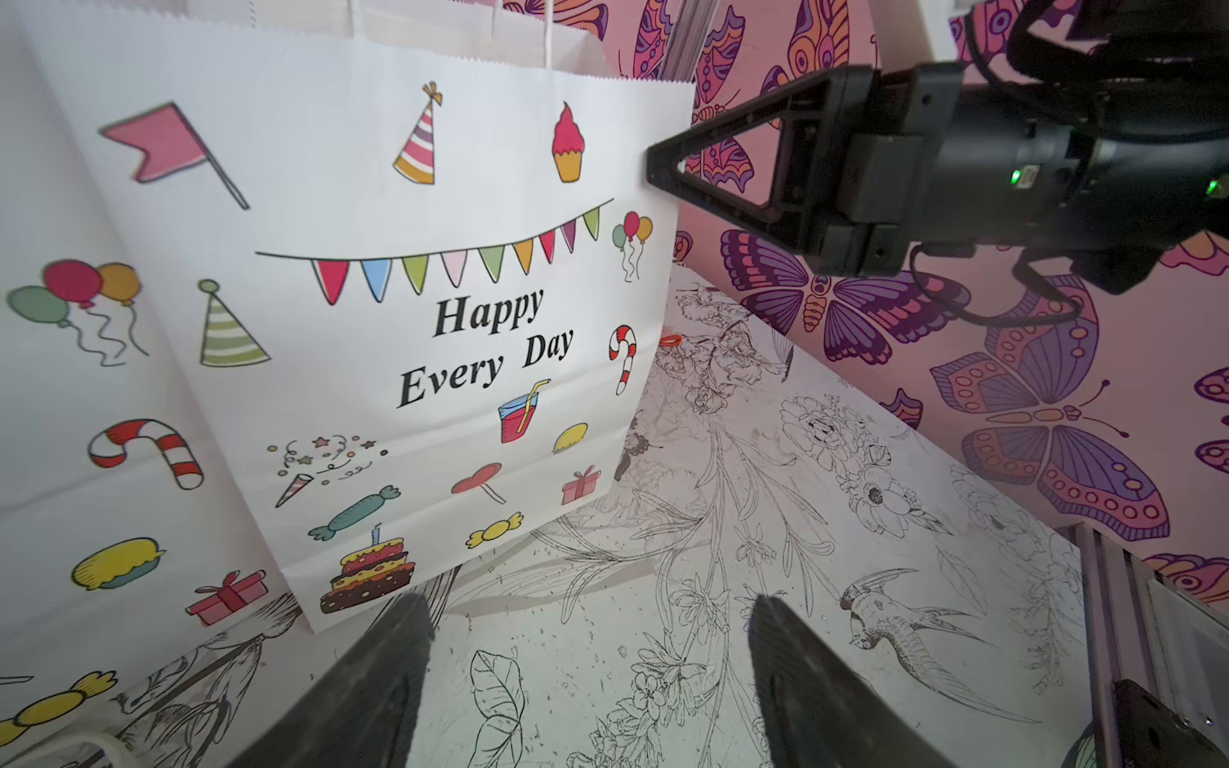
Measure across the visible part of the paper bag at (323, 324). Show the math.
Physical size ≈ 22.7 cm
Edges: (291, 588), (358, 40)
Size in the image = sqrt((358 - 291)^2 + (588 - 40)^2) = 552 px
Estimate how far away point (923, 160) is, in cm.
14.8
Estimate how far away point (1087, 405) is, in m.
0.459
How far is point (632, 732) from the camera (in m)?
0.256
